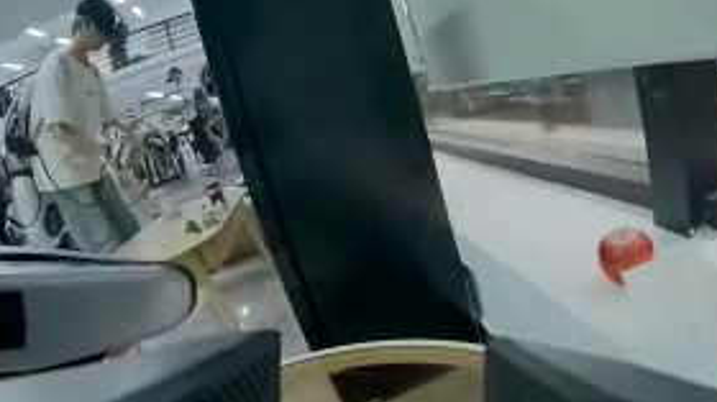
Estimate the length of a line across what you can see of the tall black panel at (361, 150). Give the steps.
True size ≈ 39.7 cm
Edges: (247, 184), (427, 132)
Size in the image = √((427 - 247)² + (184 - 132)²) = 187 px
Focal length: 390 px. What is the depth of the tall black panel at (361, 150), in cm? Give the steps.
Depth = focal length · true size / size in the image = 390 · 39.7 / 187 = 82.8 cm
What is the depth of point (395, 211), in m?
0.850
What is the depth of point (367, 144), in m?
0.814
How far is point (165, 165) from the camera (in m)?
5.237
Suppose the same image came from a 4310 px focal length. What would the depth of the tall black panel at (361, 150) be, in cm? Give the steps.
Depth = focal length · true size / size in the image = 4310 · 39.7 / 187 = 915.0 cm
